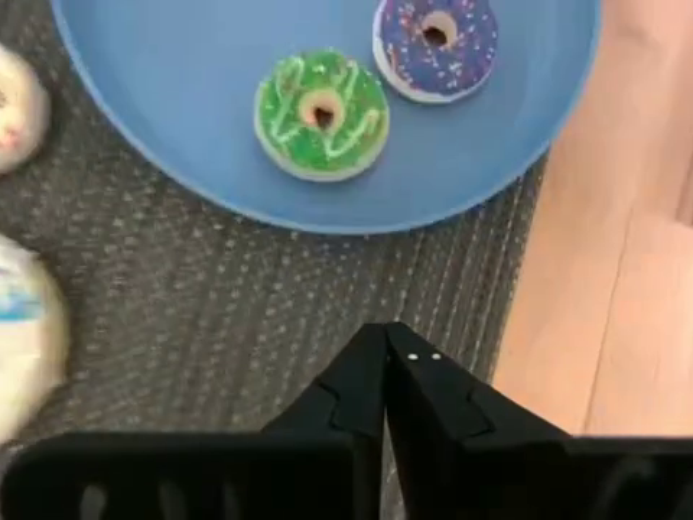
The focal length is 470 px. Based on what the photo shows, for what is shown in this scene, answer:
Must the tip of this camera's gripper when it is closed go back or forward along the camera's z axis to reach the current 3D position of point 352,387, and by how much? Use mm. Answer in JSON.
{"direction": "back", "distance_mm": 37}

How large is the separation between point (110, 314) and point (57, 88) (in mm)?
88

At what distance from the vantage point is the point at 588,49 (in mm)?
175

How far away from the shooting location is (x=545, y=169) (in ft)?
0.648

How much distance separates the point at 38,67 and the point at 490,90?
0.173 metres

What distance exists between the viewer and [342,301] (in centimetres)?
18.2

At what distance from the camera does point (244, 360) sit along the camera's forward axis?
175mm

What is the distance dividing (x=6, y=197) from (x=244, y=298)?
3.71 inches

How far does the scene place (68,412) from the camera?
0.166 meters

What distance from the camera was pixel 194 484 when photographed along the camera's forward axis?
0.035 meters

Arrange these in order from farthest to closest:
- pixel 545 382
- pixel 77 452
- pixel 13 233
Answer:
pixel 545 382 > pixel 13 233 > pixel 77 452

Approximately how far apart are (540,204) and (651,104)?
0.234 ft

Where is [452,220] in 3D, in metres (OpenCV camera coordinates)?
(0.043, -0.016, 0.191)

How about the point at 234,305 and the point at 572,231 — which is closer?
the point at 234,305

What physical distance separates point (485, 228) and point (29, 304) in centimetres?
16.5

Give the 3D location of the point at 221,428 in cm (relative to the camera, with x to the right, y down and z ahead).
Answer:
(-4.6, 6.2, 17.2)

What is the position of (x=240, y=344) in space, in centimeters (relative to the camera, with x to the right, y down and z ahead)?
(-4.0, 3.2, 17.6)

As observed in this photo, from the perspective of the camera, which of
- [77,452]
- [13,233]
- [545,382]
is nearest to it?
[77,452]

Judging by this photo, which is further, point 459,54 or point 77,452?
point 459,54

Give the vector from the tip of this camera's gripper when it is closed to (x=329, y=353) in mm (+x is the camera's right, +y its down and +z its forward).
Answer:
(-16, 16, 70)

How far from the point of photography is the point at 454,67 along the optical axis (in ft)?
0.577

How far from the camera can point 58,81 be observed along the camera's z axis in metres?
0.176

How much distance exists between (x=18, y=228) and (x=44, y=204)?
0.013 metres

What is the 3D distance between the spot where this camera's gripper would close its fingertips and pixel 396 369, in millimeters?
23

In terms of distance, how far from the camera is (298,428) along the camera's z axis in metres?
0.060

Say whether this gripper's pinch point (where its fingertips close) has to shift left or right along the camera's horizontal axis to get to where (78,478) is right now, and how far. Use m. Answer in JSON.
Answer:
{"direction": "left", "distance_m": 0.030}

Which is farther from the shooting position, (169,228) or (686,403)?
(686,403)
